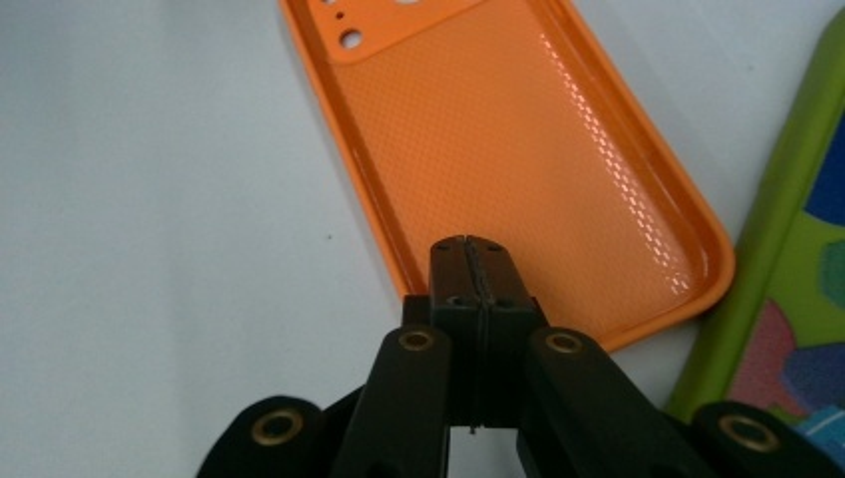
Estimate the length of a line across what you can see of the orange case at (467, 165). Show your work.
Real size ≈ 7.6 cm
Opposite edges: (365, 209), (630, 98)
Apparent size = √((630 - 365)² + (209 - 98)²) = 287 px
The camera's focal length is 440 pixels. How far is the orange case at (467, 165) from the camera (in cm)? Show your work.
Depth = focal length × real size / apparent size = 440 × 7.6 / 287 = 11.7 cm
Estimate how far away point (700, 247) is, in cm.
10.3
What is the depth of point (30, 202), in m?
0.148
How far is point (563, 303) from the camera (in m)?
0.108
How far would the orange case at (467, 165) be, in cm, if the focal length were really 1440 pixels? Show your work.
Depth = focal length × real size / apparent size = 1440 × 7.6 / 287 = 38.1 cm
